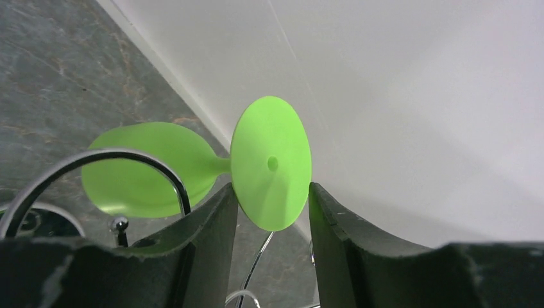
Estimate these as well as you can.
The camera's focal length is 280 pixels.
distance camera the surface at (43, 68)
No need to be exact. Roughly 344 millimeters from the viewpoint.
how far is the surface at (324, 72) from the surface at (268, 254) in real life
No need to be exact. Around 522 millimeters, point to point.
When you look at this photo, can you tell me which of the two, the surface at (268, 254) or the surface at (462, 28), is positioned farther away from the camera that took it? It's the surface at (268, 254).
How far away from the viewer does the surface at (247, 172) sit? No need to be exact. I'd say 140 millimeters.
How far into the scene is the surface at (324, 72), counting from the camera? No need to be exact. Maybe 445 millimeters.
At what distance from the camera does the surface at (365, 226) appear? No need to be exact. Its depth is about 90 millimeters.
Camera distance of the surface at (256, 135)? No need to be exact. I'd say 145 millimeters.
